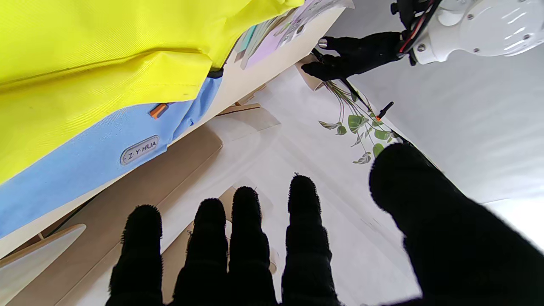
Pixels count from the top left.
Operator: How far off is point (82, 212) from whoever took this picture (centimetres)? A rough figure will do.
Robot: Close to 46 cm.
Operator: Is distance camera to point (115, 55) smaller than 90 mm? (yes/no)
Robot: no
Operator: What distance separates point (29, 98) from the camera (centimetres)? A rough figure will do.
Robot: 12 cm or so.
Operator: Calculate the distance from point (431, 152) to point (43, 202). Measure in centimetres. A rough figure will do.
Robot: Looks like 121 cm.
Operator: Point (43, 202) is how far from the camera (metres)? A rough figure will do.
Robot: It's about 0.22 m away.
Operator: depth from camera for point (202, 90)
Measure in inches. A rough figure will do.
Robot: Close to 12 in.
